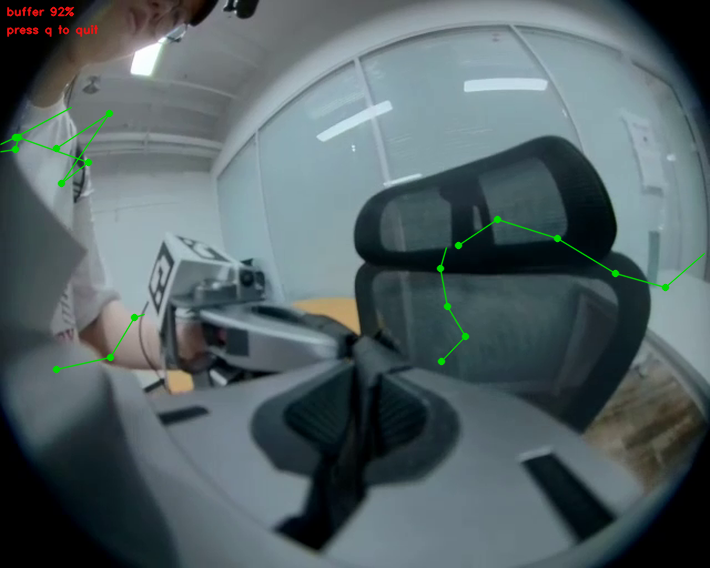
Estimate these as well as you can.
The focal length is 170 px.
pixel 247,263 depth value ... 140.3 centimetres
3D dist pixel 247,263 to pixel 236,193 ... 76.1 centimetres
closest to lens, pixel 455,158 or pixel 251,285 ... Pixel 251,285
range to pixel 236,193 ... 138.4 centimetres
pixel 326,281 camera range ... 109.6 centimetres
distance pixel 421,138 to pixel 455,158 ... 19.3 centimetres
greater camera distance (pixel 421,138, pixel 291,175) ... Pixel 291,175
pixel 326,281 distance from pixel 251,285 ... 93.6 centimetres
